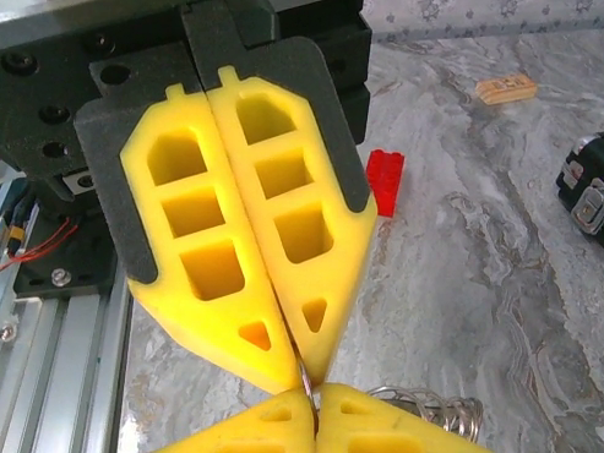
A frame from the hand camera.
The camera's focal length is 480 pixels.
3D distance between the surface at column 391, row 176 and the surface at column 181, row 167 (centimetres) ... 33
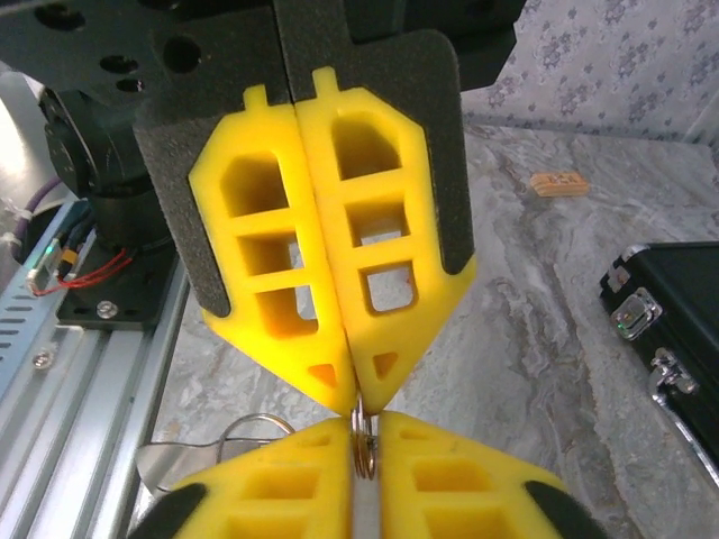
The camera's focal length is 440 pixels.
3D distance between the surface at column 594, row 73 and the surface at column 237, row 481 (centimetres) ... 74
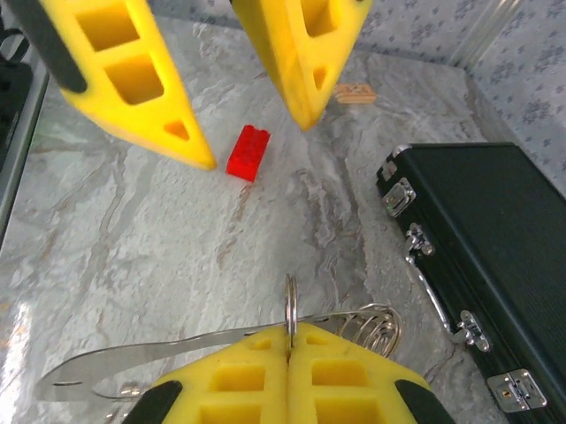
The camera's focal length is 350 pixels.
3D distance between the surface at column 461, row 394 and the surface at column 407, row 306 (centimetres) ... 8
